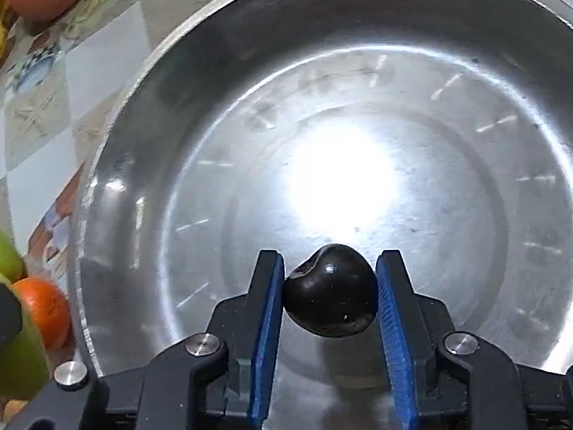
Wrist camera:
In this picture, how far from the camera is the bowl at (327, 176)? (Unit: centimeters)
17.6 centimeters
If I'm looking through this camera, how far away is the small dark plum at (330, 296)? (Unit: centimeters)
11.3 centimeters
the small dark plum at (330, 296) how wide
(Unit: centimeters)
2.6 centimeters
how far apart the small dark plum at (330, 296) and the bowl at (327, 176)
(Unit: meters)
0.070 meters
